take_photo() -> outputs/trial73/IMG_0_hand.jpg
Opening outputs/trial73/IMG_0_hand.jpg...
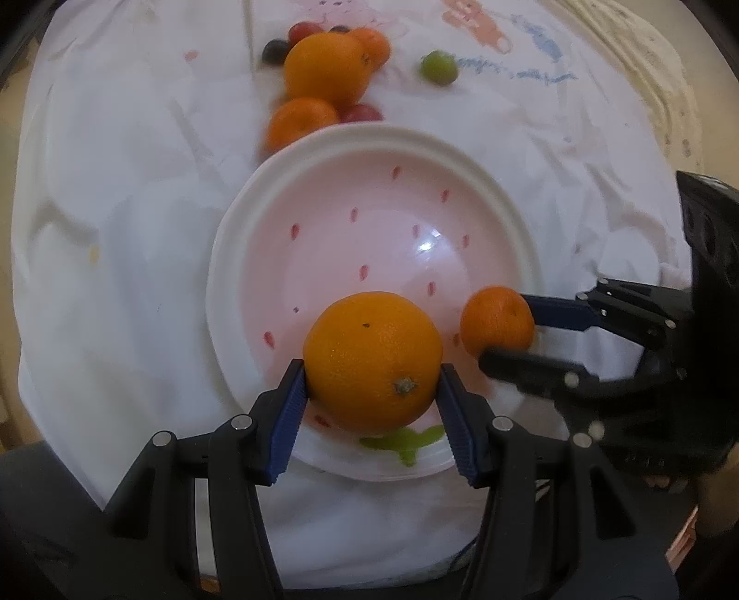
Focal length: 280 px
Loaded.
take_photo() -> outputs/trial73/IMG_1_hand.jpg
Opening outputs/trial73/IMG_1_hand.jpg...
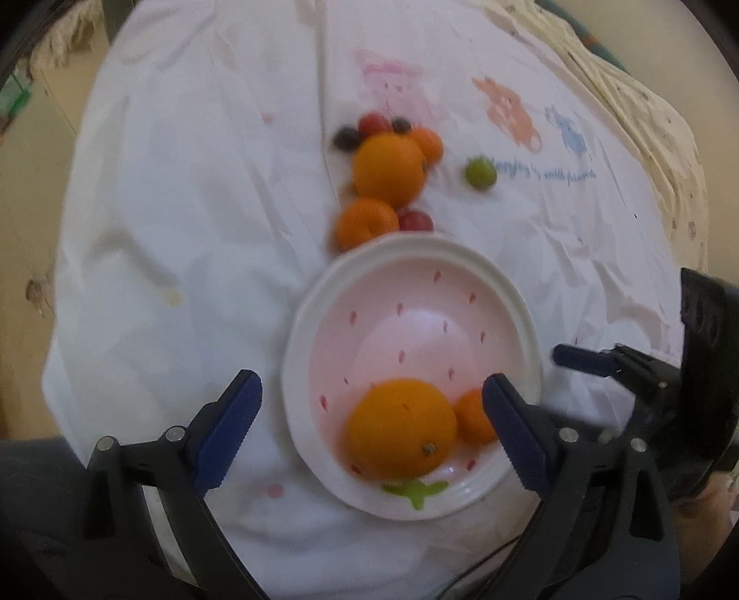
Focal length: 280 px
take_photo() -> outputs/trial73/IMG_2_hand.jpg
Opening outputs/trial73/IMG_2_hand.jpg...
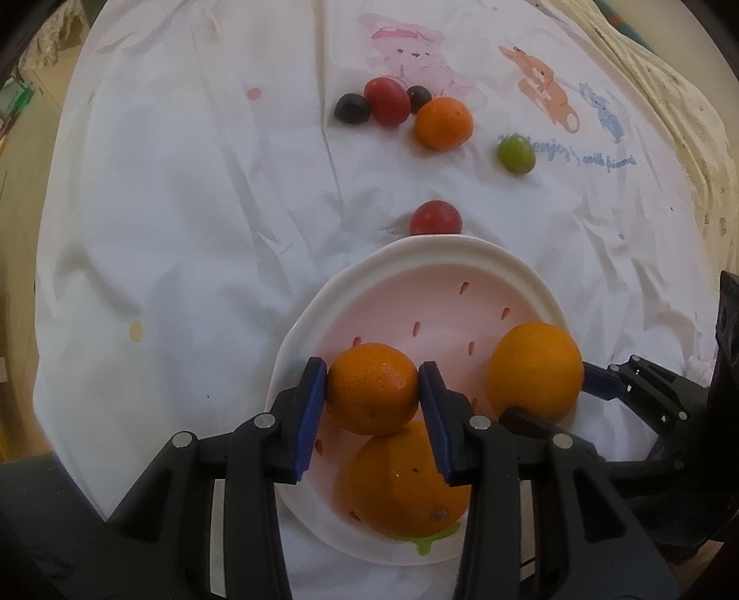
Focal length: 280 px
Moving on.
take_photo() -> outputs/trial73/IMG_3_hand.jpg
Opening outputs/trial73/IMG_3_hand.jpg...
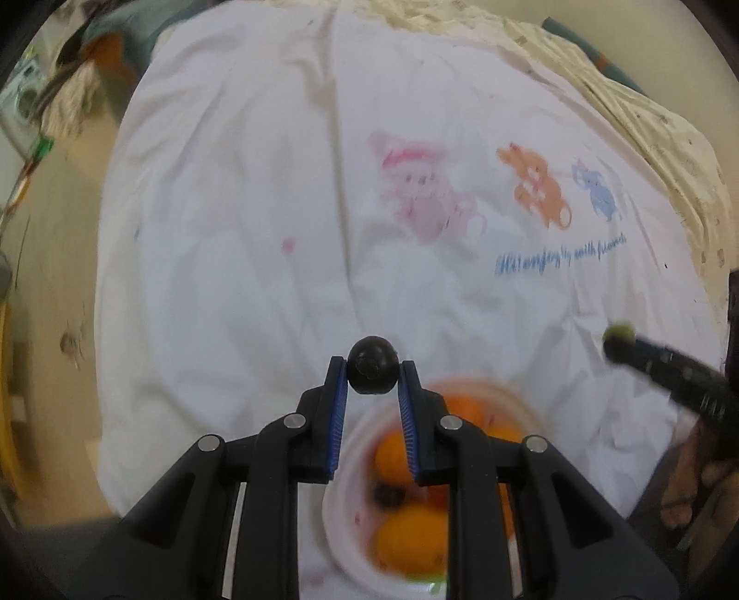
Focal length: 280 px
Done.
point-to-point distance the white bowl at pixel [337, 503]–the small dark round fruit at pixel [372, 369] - 12 cm
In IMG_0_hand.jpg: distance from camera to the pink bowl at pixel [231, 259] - 12 cm
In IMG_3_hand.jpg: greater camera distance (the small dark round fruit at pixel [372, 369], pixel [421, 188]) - pixel [421, 188]
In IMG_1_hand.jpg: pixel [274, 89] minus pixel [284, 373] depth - 5 cm
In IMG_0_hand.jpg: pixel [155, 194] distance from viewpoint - 12 cm
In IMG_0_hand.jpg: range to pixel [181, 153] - 12 cm
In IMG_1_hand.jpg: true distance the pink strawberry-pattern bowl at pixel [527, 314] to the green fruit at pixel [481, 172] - 14 cm
